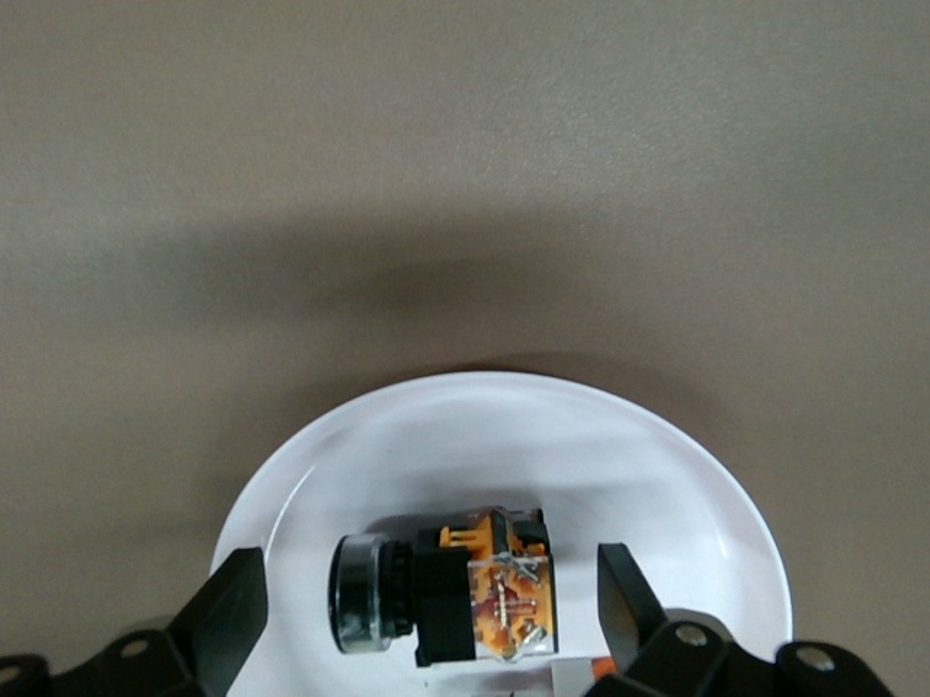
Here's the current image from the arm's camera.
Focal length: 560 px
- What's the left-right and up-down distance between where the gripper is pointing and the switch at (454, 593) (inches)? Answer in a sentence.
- Along its own axes, the gripper should go toward the switch at (454, 593) by 0.3 inches to the right and 0.4 inches down.
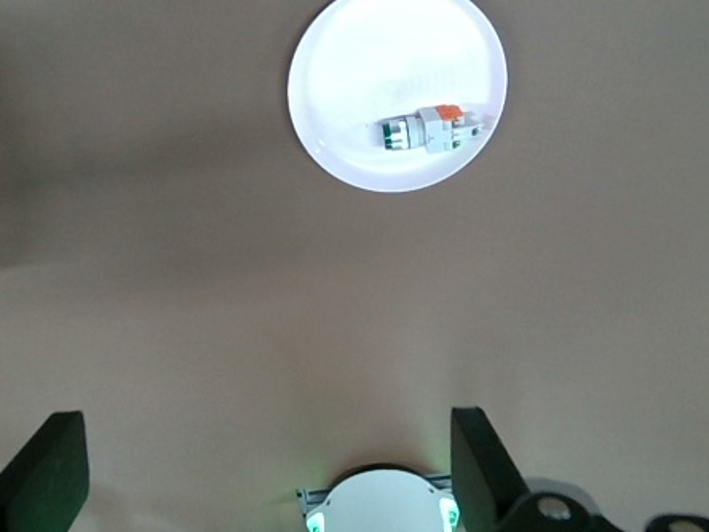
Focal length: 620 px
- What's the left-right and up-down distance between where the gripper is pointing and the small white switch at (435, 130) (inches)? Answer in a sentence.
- Along its own axes, the gripper should go toward the small white switch at (435, 130) by 4.7 inches to the right and 2.9 inches up.
